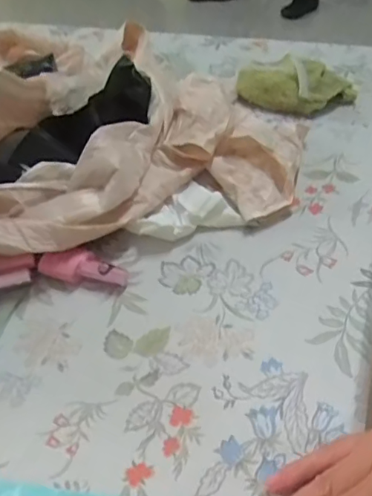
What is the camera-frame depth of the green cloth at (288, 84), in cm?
59.3
